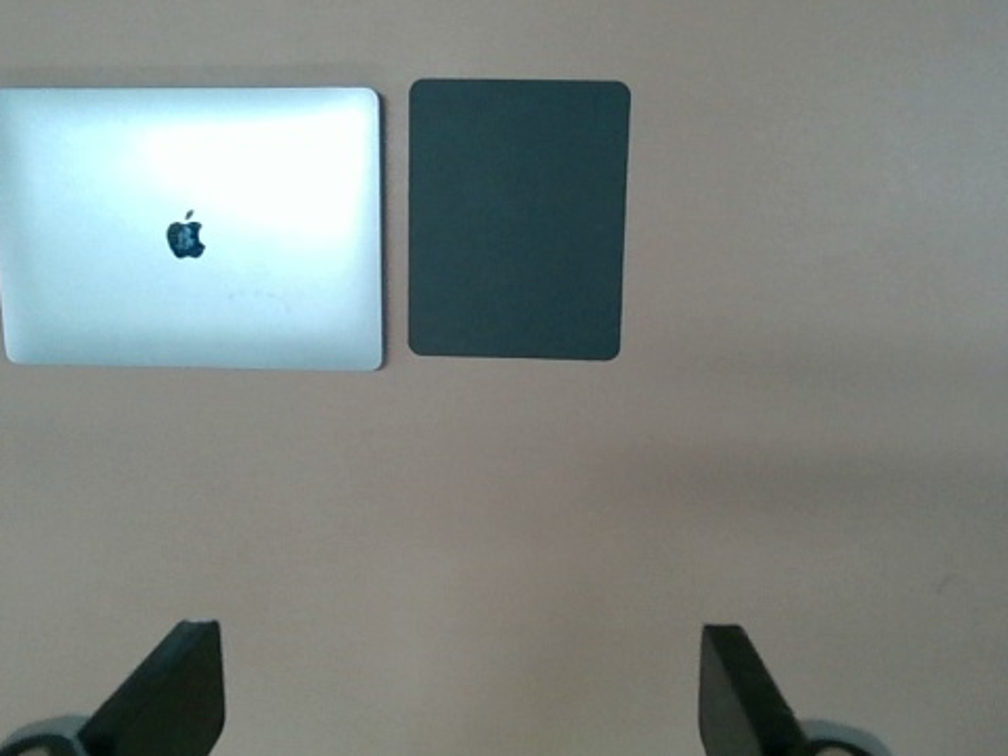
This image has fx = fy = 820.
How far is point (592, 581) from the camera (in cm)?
65.8
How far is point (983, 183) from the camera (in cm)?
59.8
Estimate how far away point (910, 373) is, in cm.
62.2
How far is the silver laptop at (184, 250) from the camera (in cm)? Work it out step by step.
Real span ≈ 21.0 cm
Opposite edges: (184, 89), (184, 365)
Span in the image = 365 - 89 = 276 px
Depth = focal length · real span / span in the image = 820 · 21.0 / 276 = 62.4 cm
